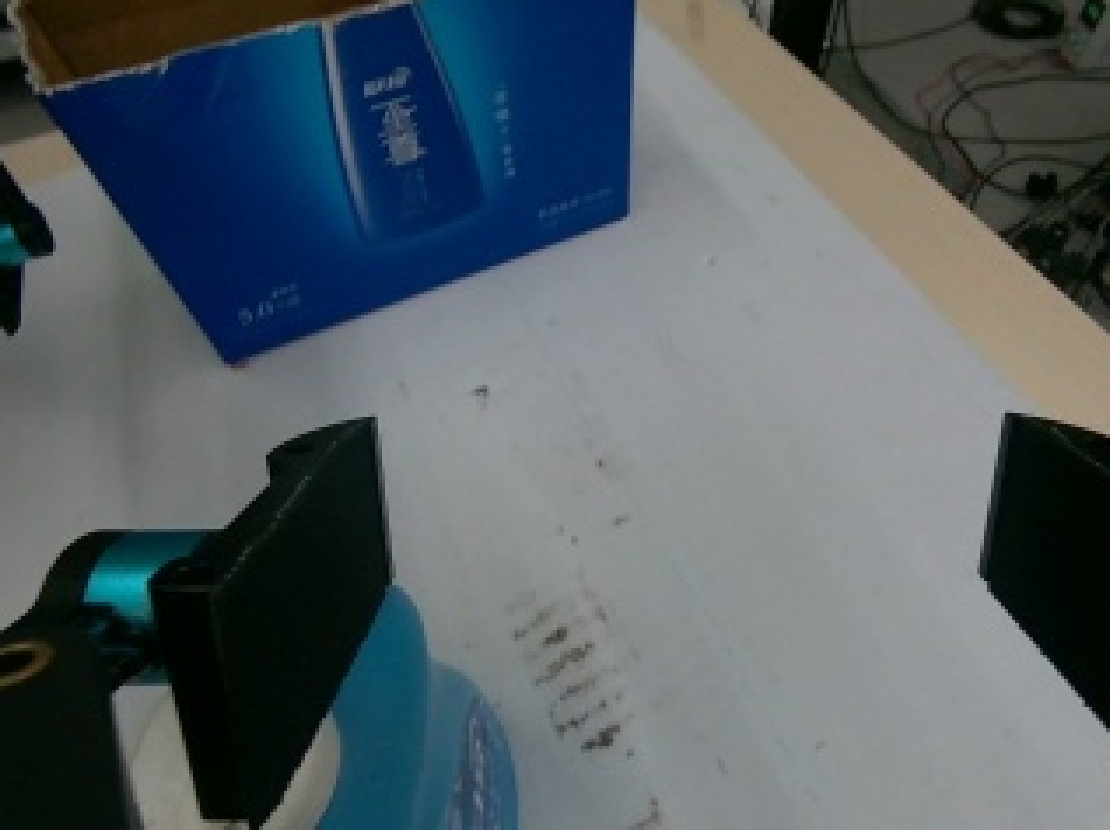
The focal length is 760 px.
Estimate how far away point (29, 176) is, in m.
0.508
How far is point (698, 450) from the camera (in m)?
0.374
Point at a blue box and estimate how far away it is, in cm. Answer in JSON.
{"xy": [341, 152], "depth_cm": 34.5}
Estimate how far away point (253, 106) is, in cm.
31.3
